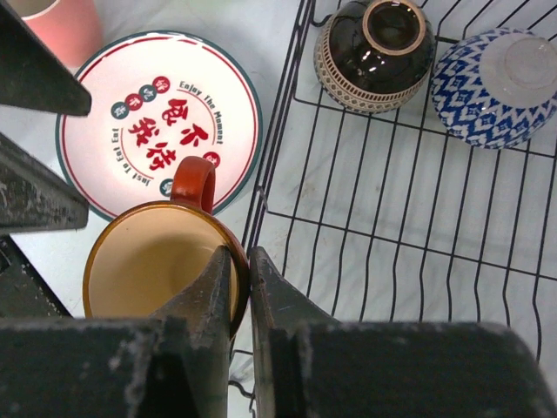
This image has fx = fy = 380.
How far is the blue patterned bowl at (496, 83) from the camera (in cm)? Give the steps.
Actual size: about 10.8 cm
Opposite edges: (474, 36), (526, 140)
Size in pixels = sqrt((526 - 474)^2 + (140 - 36)^2) = 116 px
Distance = focal length * actual size / size in pixels = 380 * 10.8 / 116 = 35.4 cm
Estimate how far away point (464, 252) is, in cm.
37.0
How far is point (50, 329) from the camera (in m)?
0.03
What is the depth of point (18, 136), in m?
0.40
